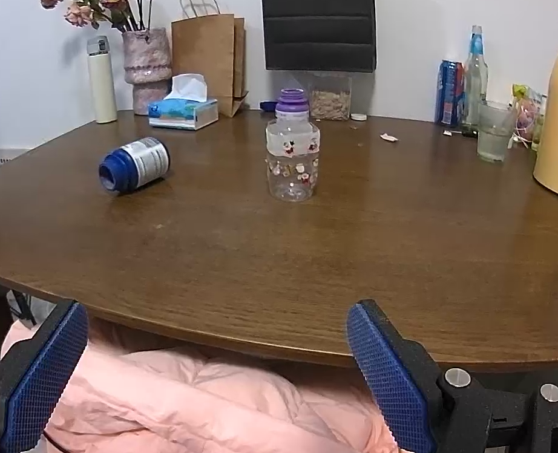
<question>Depth difference? the spot at pixel column 119, row 99 vs. the spot at pixel column 319, row 219. Tell me briefly.</question>
<answer>Roughly 578 mm.</answer>
<question>What's the depth of the spot at pixel column 187, row 373 in this frame? Tell me briefly.</question>
<answer>Somewhere near 322 mm.</answer>
<question>how far away is the spot at pixel column 128, row 57 from the camera in this shot
Tell me briefly.</question>
<answer>849 mm, roughly.</answer>
<question>How far from the camera would you say the spot at pixel column 459, row 86 is? Tell me briefly.</question>
<answer>Its depth is about 809 mm.</answer>
<question>From the camera, how far is the spot at pixel column 407, row 144? Tell me briefly.</question>
<answer>Estimated at 708 mm.</answer>
<question>In this photo, does the spot at pixel column 20, row 20 lie less than 700 mm from the point the shot was taken from?</question>
<answer>no</answer>
